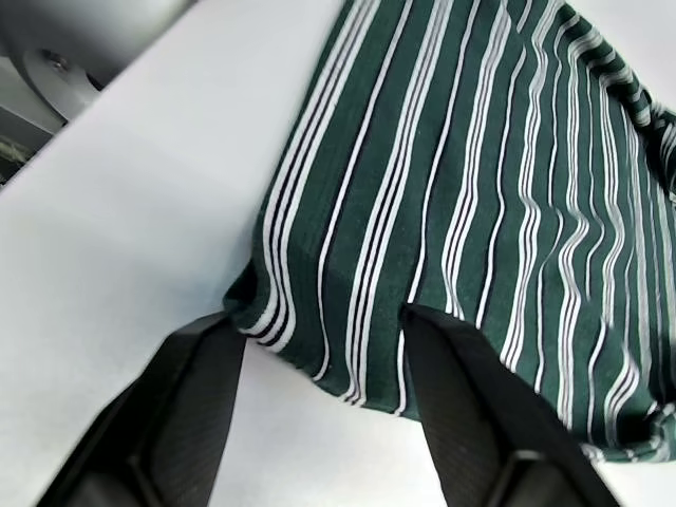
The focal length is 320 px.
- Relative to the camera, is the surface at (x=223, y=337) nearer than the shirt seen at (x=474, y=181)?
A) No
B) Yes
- B
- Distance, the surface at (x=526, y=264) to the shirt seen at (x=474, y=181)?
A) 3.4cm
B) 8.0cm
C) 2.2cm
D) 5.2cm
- D
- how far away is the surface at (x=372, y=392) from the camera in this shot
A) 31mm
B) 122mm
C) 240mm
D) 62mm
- B
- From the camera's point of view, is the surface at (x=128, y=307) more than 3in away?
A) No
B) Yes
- B
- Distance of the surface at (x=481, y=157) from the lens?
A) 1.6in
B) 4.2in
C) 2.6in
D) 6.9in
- D
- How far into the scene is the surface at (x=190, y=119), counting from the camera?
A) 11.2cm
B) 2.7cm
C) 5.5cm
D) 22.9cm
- A
